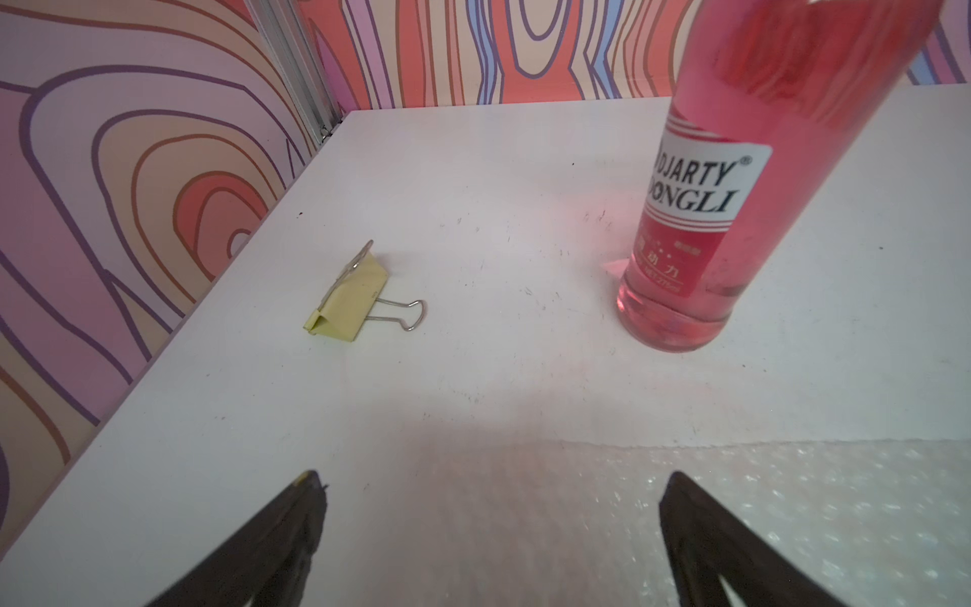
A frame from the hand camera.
forward end effector travel left to the bubble wrap sheet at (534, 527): 2.3 centimeters.
forward end effector travel left to the yellow binder clip: 11.4 centimeters.
in-plane offset from the gripper axis to the bubble wrap sheet: 2.0 centimeters right; 5.4 centimeters down.
the yellow binder clip L/R of the fingertips: Left.
